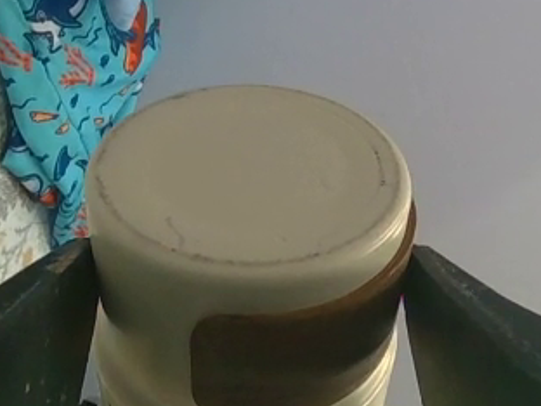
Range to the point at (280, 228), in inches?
4.7 inches

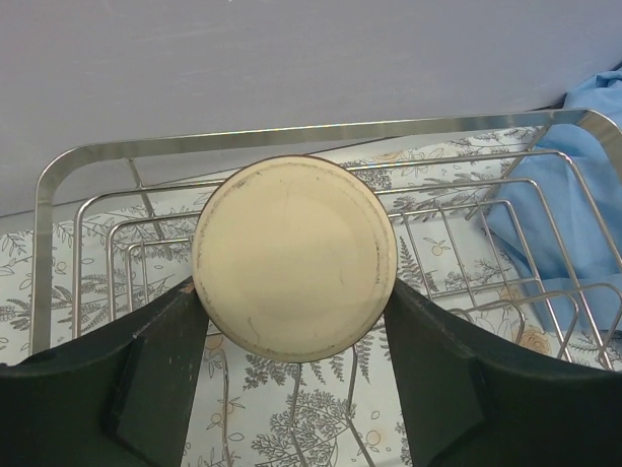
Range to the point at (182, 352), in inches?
4.4 inches

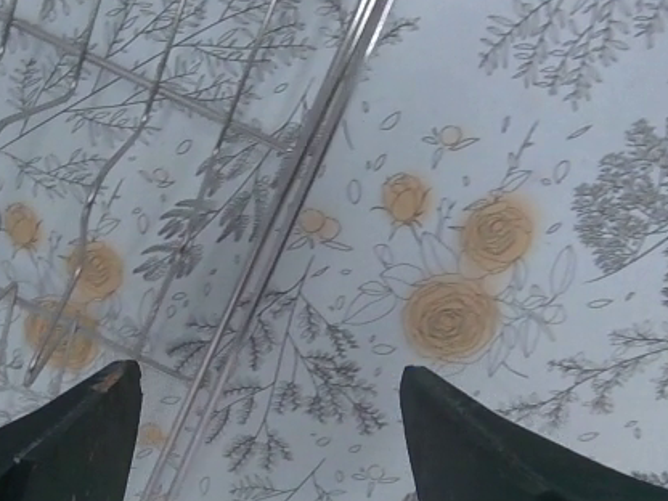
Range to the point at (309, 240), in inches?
10.6 inches

